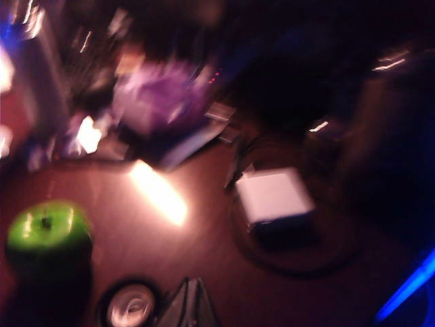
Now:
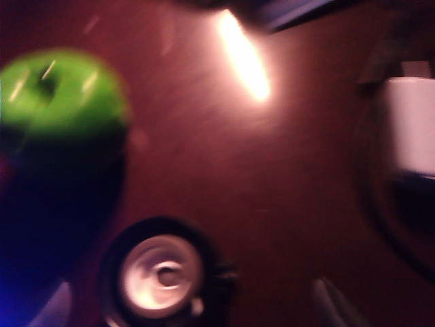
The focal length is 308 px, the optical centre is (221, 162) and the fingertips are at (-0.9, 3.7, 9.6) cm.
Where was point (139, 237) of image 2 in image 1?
[114, 292]
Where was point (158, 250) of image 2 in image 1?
[126, 295]
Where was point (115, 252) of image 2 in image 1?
[101, 306]
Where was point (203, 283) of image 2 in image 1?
[154, 305]
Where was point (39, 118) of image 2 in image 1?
[45, 243]
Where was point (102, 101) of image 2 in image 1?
[80, 226]
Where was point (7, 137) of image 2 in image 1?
[26, 258]
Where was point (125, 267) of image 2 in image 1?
[109, 311]
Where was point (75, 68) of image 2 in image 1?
[61, 210]
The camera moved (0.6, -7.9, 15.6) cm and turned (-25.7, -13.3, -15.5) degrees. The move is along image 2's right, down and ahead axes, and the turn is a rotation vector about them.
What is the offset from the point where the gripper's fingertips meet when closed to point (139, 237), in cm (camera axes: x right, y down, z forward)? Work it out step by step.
Same point in image 1: (114, 292)
Lens distortion: small
Corrected for the turn = (114, 292) rotated by (25.7, 13.3, 15.5) degrees = (184, 125)
Parallax in y = 125 - 237 = -112 px
Pixels from centre = 125 - 162 = -37 px
Depth = (focal length × move down - pixels from centre × move ahead) / parallax = (308 × (-7.9) - (-37) × 15.6) / (-112) = (-2433.2 - (-577.2)) / (-112) = -1856 / (-112) = 16.6 cm
Right of the camera = (x - centre x) × depth / focal length = (139 - 221) × 16.6 / 308 = -4.4 cm
Down from the camera = (y - centre y) × depth / focal length = (237 - 162) × 16.6 / 308 = 4.0 cm
From the fingertips = (right, down, depth) - fingertips = (-4.4, 4.0, 16.6) - (-0.9, 3.7, 9.6) = (-3.5, 0.3, 7.0) cm
Between the fingers? no
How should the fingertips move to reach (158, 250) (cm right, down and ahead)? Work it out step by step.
Same point in image 1: (126, 295)
Lens distortion: small
Corrected for the turn = (126, 295) rotated by (25.7, 13.3, 15.5) degrees = (194, 131)
Parallax in y = 131 - 250 = -119 px
Pixels from centre = 131 - 162 = -31 px
Depth = (focal length × move down - pixels from centre × move ahead) / parallax = (308 × (-7.9) - (-31) × 15.6) / (-119) = (-2433.2 - (-483.6)) / (-119) = -1949.6 / (-119) = 16.4 cm
Right of the camera = (x - centre x) × depth / focal length = (158 - 221) × 16.4 / 308 = -3.4 cm
Down from the camera = (y - centre y) × depth / focal length = (250 - 162) × 16.4 / 308 = 4.7 cm
From the fingertips = (right, down, depth) - fingertips = (-3.4, 4.7, 16.4) - (-0.9, 3.7, 9.6) = (-2.5, 1.0, 6.8) cm
Between the fingers? no
